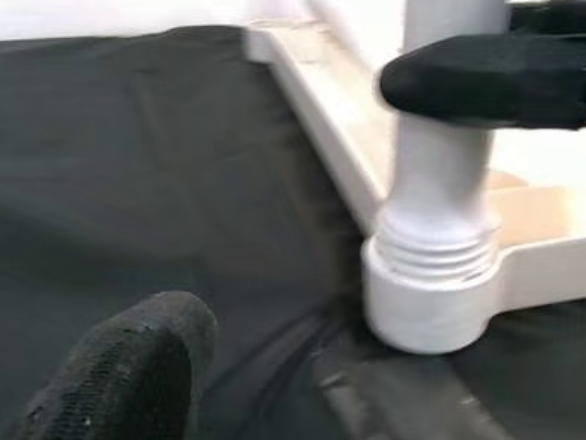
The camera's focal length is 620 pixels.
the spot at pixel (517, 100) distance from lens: 17.7 cm
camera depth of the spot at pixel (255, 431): 24.4 cm
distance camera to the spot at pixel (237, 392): 25.5 cm
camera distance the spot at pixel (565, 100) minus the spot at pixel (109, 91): -40.0 cm
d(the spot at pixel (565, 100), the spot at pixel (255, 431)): 16.8 cm
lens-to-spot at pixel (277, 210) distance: 37.9 cm
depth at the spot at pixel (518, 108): 17.8 cm
